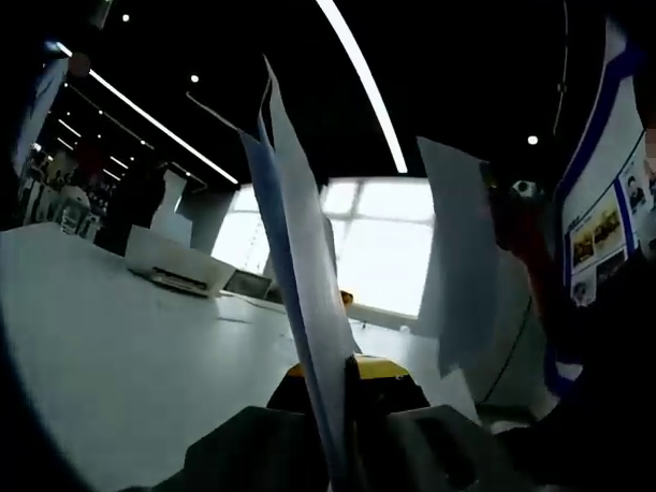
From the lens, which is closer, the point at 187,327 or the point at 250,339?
the point at 187,327

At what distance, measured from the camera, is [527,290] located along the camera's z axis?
166.5cm

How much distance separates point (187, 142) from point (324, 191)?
263.2 centimetres

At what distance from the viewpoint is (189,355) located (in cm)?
23.7

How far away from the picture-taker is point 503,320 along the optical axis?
1.719 metres

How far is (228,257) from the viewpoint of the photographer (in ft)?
12.972

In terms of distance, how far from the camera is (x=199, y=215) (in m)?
5.122

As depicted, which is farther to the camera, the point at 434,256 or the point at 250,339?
the point at 434,256

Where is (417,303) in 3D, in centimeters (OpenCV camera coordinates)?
(97.0, 62.9, 228.8)

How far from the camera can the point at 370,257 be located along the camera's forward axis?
273.6cm

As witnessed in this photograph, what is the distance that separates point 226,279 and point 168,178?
5.187 meters

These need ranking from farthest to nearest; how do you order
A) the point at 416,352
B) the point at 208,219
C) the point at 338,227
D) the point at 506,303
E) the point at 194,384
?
the point at 208,219, the point at 338,227, the point at 506,303, the point at 416,352, the point at 194,384

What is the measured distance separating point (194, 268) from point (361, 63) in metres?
1.769

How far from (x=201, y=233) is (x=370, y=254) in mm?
4056

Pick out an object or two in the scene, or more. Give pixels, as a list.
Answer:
- pale table (118, 356)

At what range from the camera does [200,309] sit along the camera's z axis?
0.502 m

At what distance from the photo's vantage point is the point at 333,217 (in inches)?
127.30

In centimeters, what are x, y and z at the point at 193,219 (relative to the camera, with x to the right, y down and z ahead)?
(-354.6, -69.5, 519.2)
